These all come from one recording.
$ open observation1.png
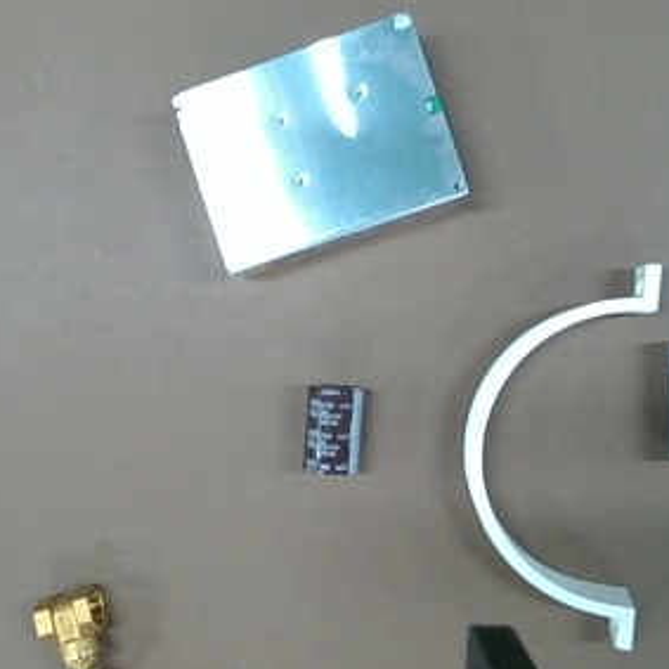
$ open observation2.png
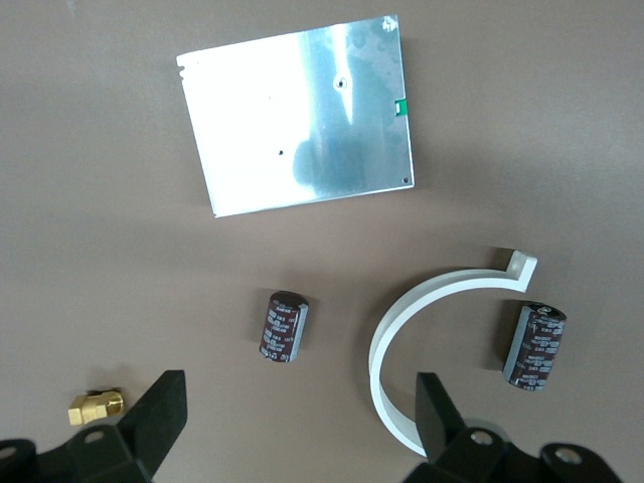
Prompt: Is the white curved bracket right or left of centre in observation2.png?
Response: Right.

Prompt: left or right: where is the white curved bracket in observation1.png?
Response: Right.

